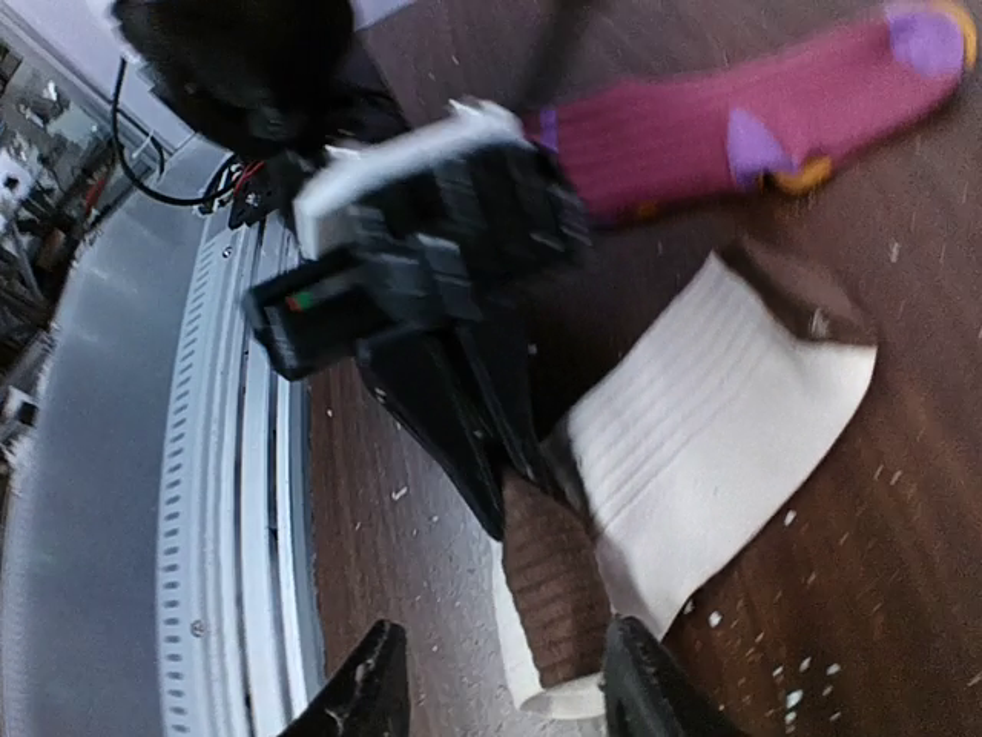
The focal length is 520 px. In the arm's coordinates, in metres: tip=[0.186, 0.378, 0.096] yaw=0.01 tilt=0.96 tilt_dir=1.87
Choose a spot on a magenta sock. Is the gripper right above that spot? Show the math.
Magenta sock: pixel (720, 131)
Spot straight below the gripper: (572, 637)
Offset right in the picture ≈ 0.086 m
Offset up in the picture ≈ 0.196 m
Picture right, in the arm's axes = (cos(yaw), sin(yaw)) = (cos(0.01), sin(0.01)) = (1.000, 0.010)
Picture up, in the arm's axes = (-sin(yaw), cos(yaw)) = (-0.010, 1.000)
Move = offset right × picture right + offset up × picture up = 0.086 × (1.000, 0.010) + 0.196 × (-0.010, 1.000) = (0.084, 0.197) m
Target = tip + move = (0.186, 0.378) + (0.084, 0.197) = (0.270, 0.575) m
Distance to move = √(0.084² + 0.197²) = 0.214 m
Lined up (within 0.02 m)? 0.214 ≥ 0.02, so no
